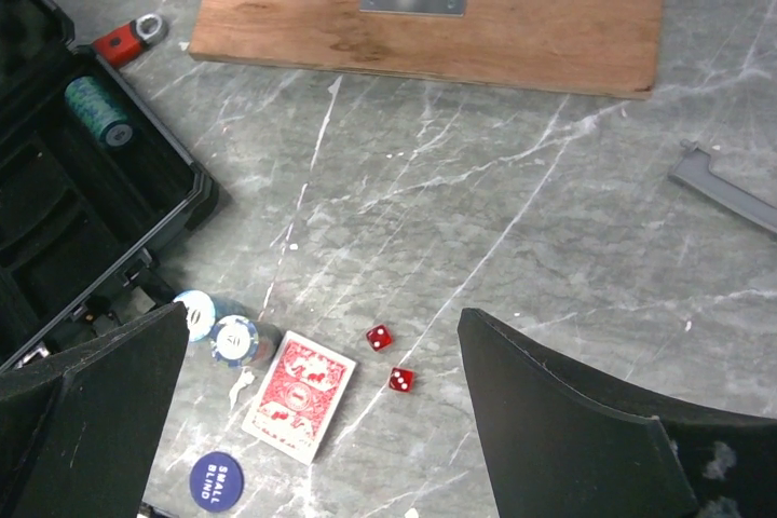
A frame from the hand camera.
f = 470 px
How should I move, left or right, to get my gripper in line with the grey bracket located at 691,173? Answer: right
